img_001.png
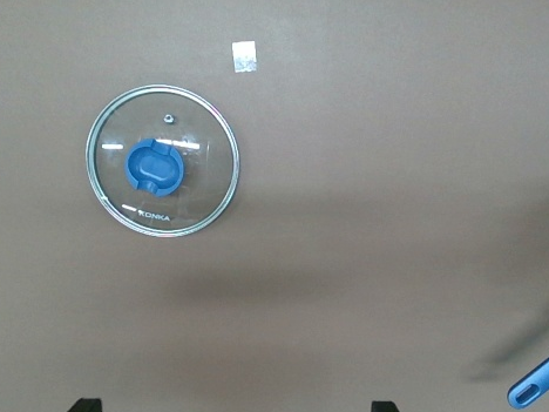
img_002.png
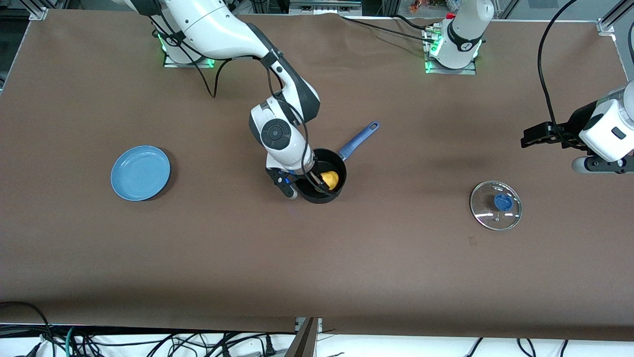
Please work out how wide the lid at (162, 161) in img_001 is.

My estimate is 17.1 cm.

